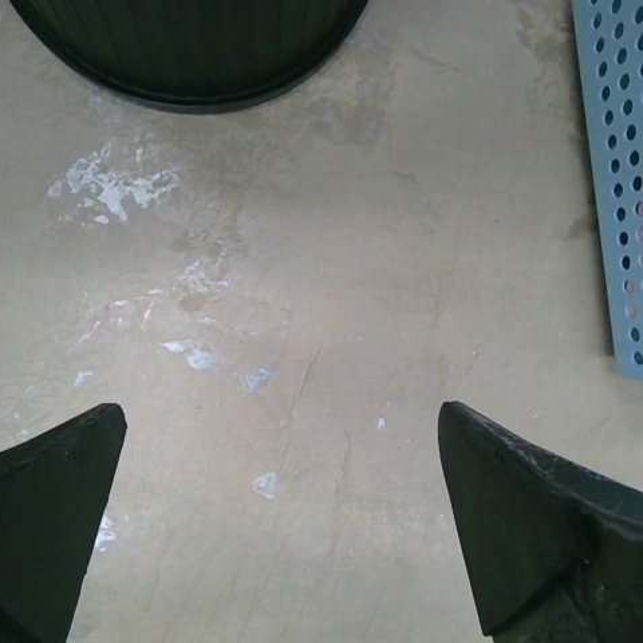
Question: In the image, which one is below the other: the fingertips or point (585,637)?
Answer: point (585,637)

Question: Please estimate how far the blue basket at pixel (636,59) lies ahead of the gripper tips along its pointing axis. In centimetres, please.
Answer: 23.0cm

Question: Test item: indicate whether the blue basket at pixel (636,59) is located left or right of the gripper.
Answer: right

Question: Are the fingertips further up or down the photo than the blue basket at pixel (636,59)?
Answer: down

